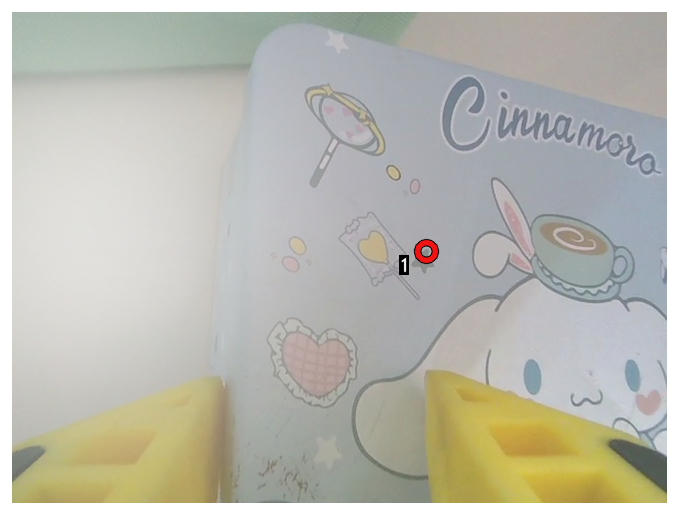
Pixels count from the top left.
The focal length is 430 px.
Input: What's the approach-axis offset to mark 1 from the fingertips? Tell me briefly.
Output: Roughly 0.022 m.
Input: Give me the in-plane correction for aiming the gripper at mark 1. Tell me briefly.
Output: Slide 0.024 m to the right and 0.024 m up.
